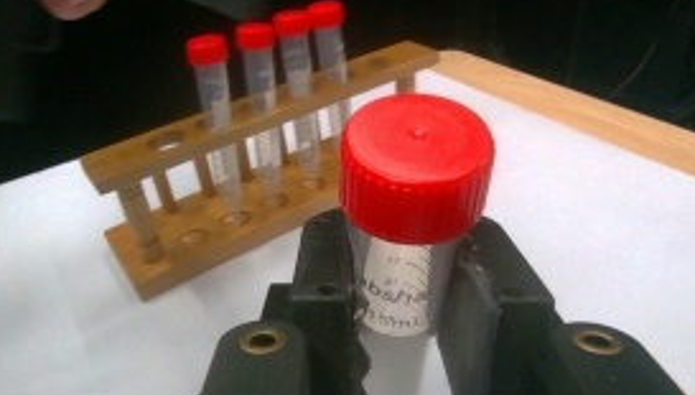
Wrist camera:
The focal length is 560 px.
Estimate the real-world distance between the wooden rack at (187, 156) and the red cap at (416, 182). roughly 10.1 inches
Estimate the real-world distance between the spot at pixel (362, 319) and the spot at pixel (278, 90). roughly 11.2 inches
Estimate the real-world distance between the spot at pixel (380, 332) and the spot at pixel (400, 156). roughly 1.3 inches
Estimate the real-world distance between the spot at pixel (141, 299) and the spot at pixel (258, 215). roughly 3.5 inches
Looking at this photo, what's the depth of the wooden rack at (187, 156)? I'd say 12.1 inches.
